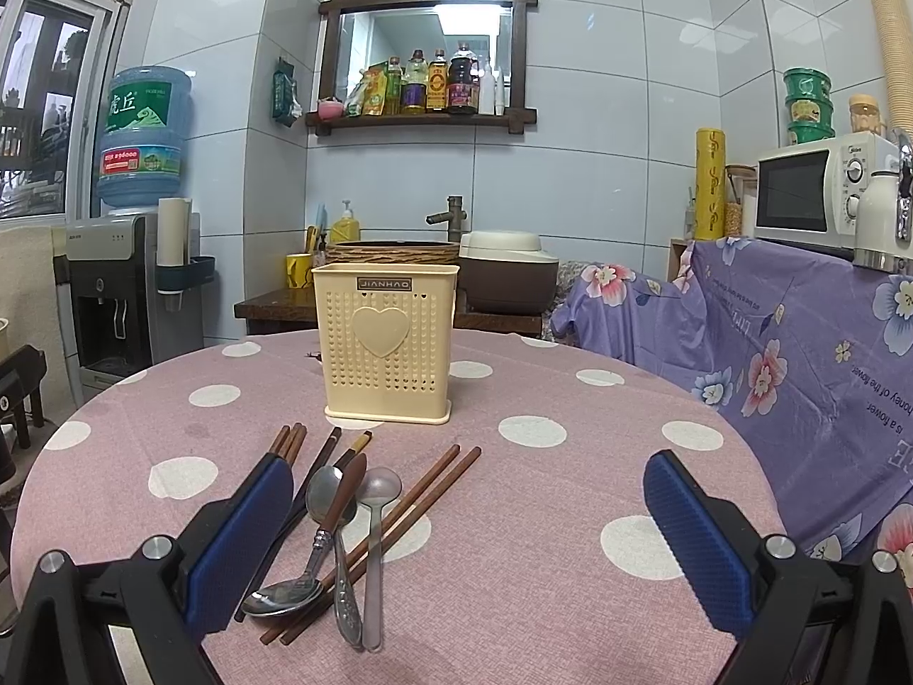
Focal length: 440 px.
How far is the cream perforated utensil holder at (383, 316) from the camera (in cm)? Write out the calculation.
Real span ≈ 13.1 cm
Edges: (320, 338), (449, 345)
Apparent span = √((449 - 320)² + (345 - 338)²) = 129 px
Depth = focal length × real span / apparent span = 440 × 13.1 / 129 = 44.7 cm
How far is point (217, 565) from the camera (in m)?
0.064
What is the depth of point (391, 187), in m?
1.399
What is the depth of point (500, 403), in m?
0.497
